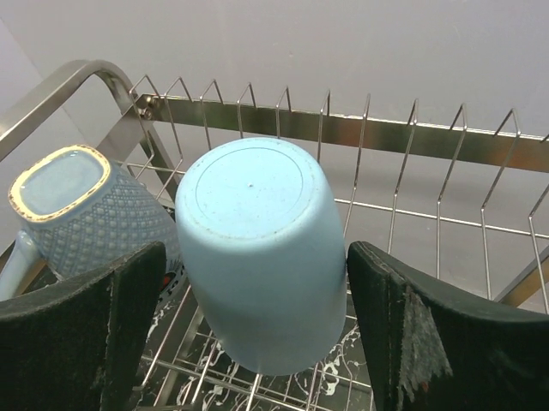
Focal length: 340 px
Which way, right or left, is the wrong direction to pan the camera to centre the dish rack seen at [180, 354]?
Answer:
right
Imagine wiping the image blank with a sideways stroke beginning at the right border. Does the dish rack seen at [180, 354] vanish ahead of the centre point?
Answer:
no
